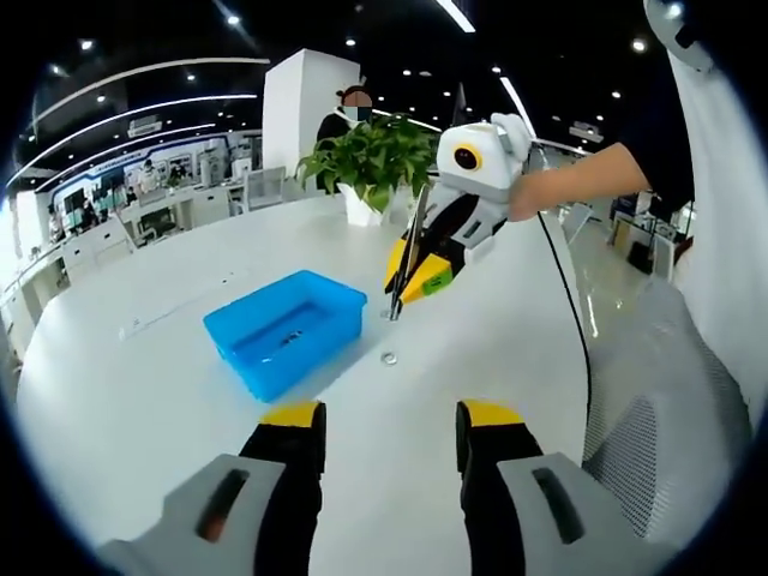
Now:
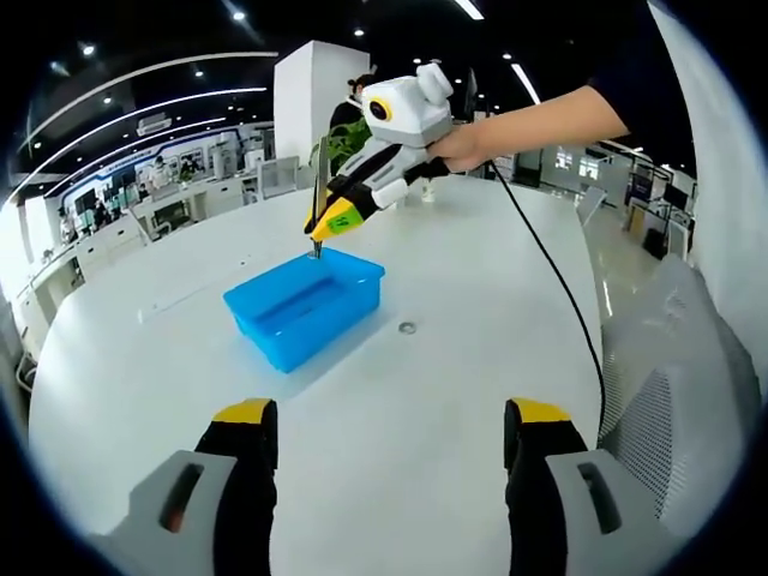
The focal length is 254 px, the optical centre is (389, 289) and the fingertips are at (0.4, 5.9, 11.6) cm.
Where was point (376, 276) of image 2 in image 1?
[358, 304]
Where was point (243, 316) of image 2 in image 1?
[222, 342]
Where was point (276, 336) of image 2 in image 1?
[256, 364]
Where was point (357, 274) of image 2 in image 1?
[339, 301]
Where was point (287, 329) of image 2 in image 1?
[267, 357]
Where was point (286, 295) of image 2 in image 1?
[267, 320]
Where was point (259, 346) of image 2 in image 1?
[239, 373]
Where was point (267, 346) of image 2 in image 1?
[246, 374]
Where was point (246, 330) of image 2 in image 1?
[226, 356]
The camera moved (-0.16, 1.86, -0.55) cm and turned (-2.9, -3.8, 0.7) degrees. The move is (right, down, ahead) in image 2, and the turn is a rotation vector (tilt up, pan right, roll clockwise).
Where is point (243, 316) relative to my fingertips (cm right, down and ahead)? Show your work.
Same point in image 1: (222, 342)
Lens distortion: too large to triangulate
Depth ~ 22.4 cm
Right of the camera ~ -14.7 cm
Down from the camera ~ 2.7 cm
From the fingertips = (right, down, depth) - fingertips = (-14.7, 2.7, 22.4) - (0.4, 5.9, 11.6) = (-15.1, -3.2, 10.8) cm
Between the fingers? no
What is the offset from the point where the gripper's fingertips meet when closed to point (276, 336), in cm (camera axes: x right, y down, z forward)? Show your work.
Same point in image 1: (256, 364)
Lens distortion: too large to triangulate
Depth ~ 20.2 cm
Right of the camera ~ -9.8 cm
Down from the camera ~ 4.1 cm
From the fingertips = (right, down, depth) - fingertips = (-9.8, 4.1, 20.2) - (0.4, 5.9, 11.6) = (-10.2, -1.8, 8.6) cm
Between the fingers? no
